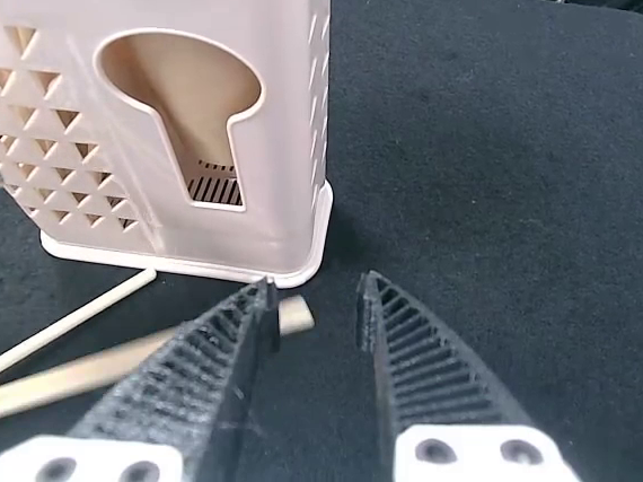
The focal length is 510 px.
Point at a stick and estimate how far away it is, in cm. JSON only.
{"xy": [91, 371], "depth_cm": 20.8}
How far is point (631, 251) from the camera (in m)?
0.237
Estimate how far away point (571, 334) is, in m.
0.215
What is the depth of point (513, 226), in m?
0.246
